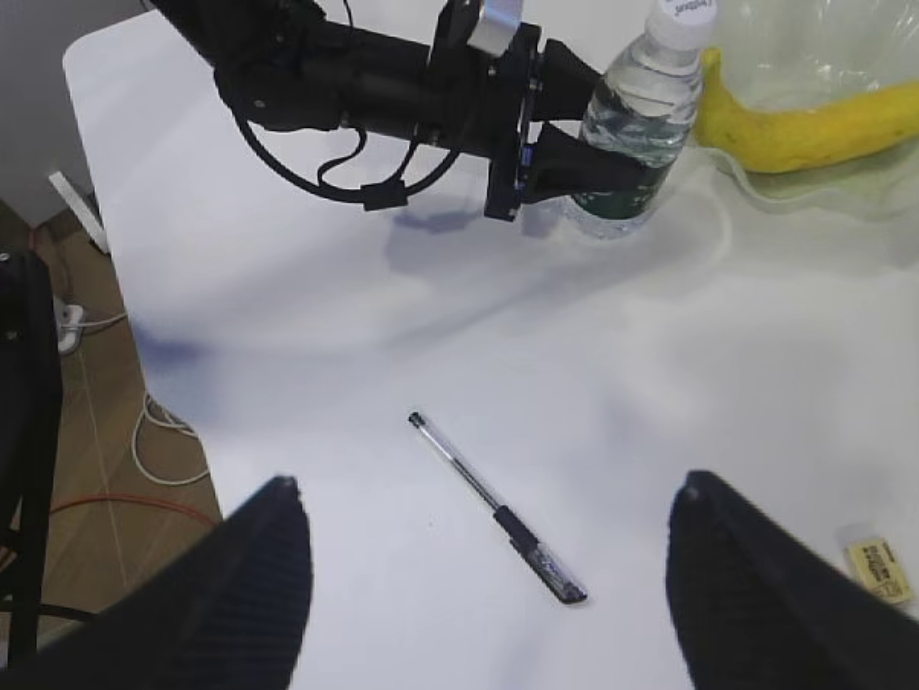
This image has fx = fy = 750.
If you slide a sheet of paper down over the printed photo from its top edge, which of the yellow eraser or the bottle at <643, 107> gets hidden first? The bottle
In a mirror-image copy of this picture, where would the white cap at <680, 23> be relative to the yellow eraser: right or left? Right
If someone behind the camera can't find the yellow eraser, should I say check to the right or left of the white cap at <680, 23>? Right
If paint floods the photo upward from the bottom, does the yellow eraser stay clear of it longer than the bottle at <643, 107>? No
If a hook dragged the bottle at <643, 107> horizontally until it lined up with the picture's centre, would it move left or right? Left
